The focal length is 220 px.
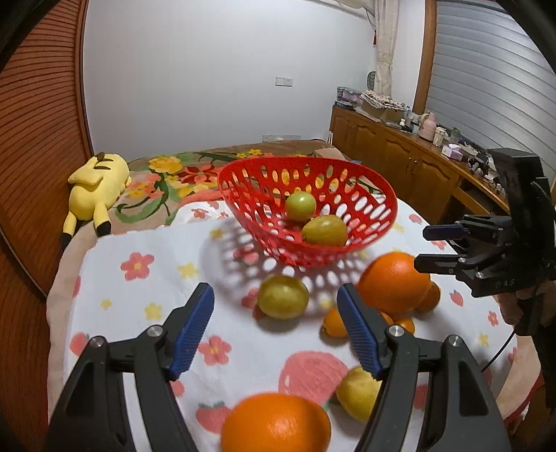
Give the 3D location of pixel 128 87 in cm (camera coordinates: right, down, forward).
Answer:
(-126.8, -119.1, 127.2)

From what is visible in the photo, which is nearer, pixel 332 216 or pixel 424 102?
pixel 332 216

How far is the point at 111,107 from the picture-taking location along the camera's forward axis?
1306mm

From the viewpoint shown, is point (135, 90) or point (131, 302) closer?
point (131, 302)

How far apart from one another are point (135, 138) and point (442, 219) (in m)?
2.599

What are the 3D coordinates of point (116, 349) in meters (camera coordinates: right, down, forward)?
(-0.065, 0.049, 0.060)

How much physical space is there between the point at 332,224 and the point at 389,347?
0.749 ft

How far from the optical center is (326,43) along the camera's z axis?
1.584 m

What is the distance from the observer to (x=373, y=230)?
26.9 cm

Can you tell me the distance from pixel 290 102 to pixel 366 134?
80.2 cm

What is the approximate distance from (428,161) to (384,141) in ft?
1.535

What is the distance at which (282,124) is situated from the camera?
2070mm

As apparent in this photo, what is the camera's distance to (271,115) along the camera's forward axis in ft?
6.467

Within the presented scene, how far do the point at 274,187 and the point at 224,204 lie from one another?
1.302ft

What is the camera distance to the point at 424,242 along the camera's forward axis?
0.371 m

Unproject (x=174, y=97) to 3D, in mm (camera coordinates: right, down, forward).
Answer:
(-900, -1119, 1522)

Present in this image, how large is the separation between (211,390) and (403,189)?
1745 mm

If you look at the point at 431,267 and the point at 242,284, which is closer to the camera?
the point at 431,267

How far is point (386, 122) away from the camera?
1528 mm

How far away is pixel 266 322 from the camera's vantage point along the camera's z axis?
0.232 metres

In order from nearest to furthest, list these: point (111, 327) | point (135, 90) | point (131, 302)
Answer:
point (111, 327), point (131, 302), point (135, 90)

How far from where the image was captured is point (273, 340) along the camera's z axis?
215 mm

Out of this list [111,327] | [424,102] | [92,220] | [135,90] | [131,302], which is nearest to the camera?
[111,327]
